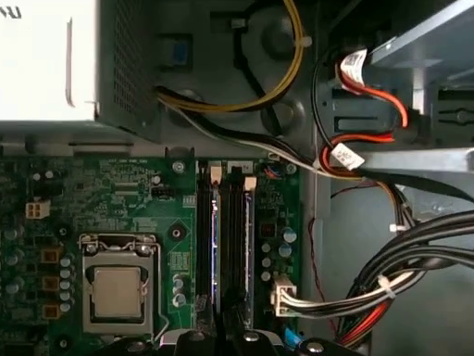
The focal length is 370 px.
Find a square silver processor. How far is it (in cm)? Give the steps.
Position in the image: (118, 284)
Opposite edges: (117, 267), (117, 317)
Apparent size = 317 − 267 = 50 px
Actual size ≈ 3.3 cm
Distance from the camera = focal length × actual size / apparent size = 370 × 3.3 / 50 = 24.4 cm
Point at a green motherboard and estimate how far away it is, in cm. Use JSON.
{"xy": [70, 250], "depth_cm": 24.0}
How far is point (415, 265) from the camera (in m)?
0.182
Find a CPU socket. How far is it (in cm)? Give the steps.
Position in the image: (119, 262)
Opposite edges: (82, 284), (157, 283)
Apparent size = √((157 − 82)² + (284 − 283)²) = 75 px
Actual size ≈ 4.8 cm
Distance from the camera = focal length × actual size / apparent size = 370 × 4.8 / 75 = 23.7 cm
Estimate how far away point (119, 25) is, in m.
0.123
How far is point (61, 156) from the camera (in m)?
0.244
